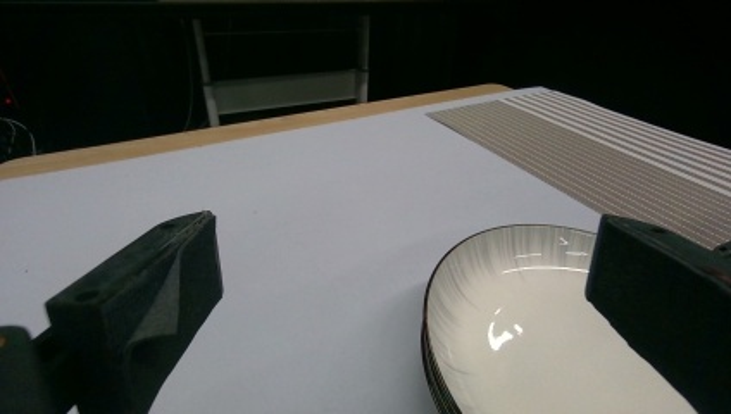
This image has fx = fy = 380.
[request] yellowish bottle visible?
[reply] No
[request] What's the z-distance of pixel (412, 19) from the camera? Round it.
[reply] In camera coordinates, pixel (412, 19) has a depth of 1.7 meters.
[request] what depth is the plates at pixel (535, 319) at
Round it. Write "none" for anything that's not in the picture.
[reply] Looking through the camera, the plates at pixel (535, 319) is about 0.2 meters away.
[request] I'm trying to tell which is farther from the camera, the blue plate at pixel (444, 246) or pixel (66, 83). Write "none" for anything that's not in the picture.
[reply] none
